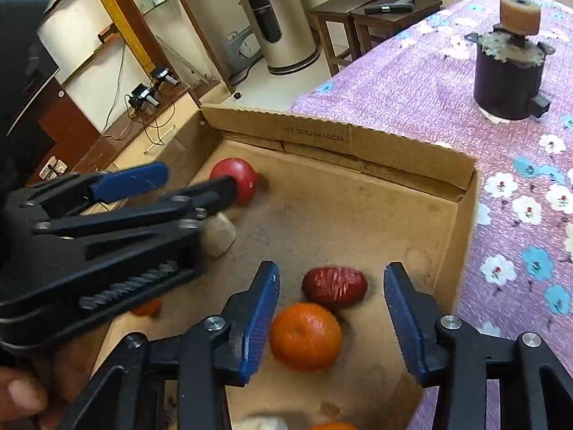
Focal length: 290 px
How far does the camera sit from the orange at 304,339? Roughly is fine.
11 cm
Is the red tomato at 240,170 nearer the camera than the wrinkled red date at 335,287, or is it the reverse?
the wrinkled red date
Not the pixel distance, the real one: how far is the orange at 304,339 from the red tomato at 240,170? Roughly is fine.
11 cm
